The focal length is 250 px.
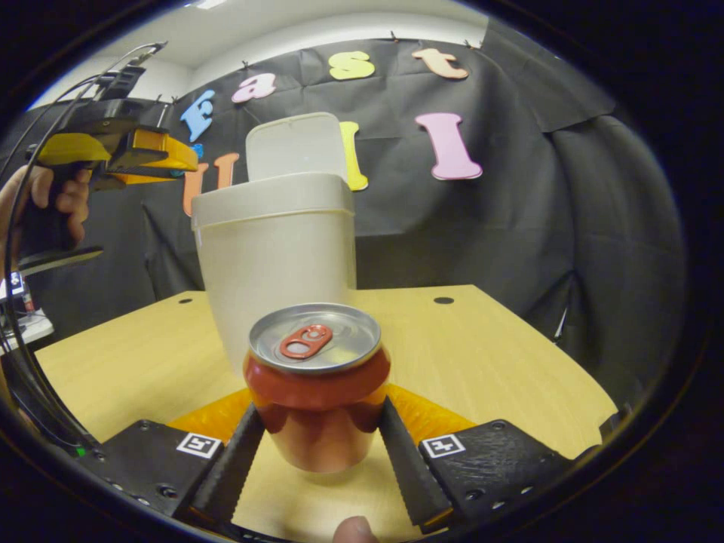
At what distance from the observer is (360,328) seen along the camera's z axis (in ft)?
0.34

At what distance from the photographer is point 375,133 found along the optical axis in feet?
2.25

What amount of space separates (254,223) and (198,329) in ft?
1.38

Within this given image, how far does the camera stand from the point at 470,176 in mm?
639

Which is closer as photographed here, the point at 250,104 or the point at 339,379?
the point at 339,379

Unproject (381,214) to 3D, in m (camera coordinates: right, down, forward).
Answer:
(0.063, -0.198, 0.724)

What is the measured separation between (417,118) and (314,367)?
0.87 meters

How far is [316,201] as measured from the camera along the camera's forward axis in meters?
0.23

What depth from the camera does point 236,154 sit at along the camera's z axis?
0.77m

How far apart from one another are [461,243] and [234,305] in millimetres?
667

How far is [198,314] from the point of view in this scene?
22.60 inches

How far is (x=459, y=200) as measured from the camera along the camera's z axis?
0.68 meters

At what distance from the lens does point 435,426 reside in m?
0.09

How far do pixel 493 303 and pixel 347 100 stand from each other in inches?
35.11

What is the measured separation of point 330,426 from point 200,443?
54 millimetres

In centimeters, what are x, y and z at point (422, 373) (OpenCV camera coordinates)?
(8.9, 15.8, 30.1)

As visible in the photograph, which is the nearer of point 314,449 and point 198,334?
point 314,449

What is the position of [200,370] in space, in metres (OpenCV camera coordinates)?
(-0.260, 0.187, 0.298)

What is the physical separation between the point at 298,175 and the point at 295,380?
217mm

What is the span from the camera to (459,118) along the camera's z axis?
1.987 ft

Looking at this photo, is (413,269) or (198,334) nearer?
(198,334)

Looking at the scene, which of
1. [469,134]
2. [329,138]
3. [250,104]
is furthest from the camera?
[250,104]

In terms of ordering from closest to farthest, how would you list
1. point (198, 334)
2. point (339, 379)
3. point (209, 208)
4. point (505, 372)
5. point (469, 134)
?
point (339, 379) < point (209, 208) < point (505, 372) < point (198, 334) < point (469, 134)
